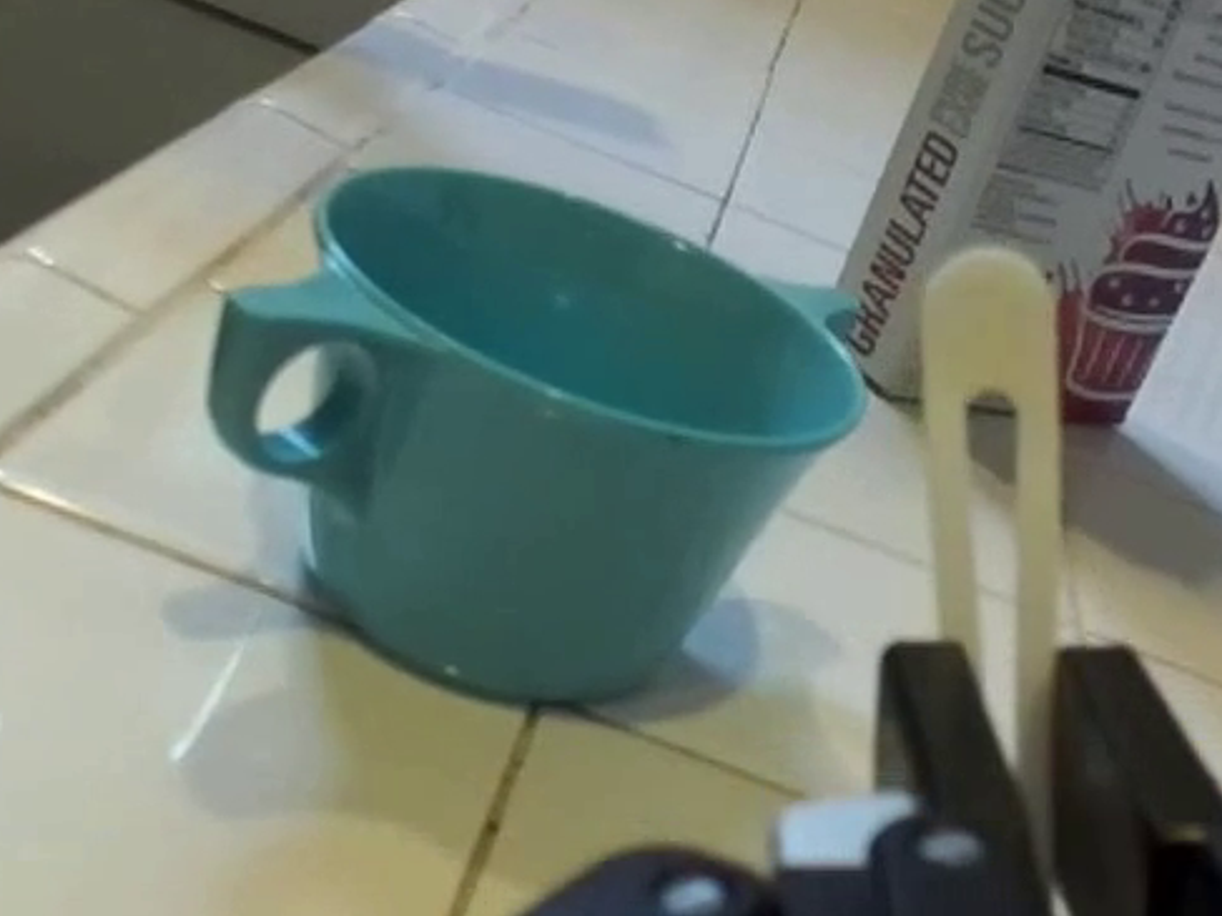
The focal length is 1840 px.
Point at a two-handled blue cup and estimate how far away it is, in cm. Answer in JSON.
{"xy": [523, 299], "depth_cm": 34.6}
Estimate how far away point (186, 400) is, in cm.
35.8
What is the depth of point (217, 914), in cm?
24.0
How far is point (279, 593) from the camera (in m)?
0.311
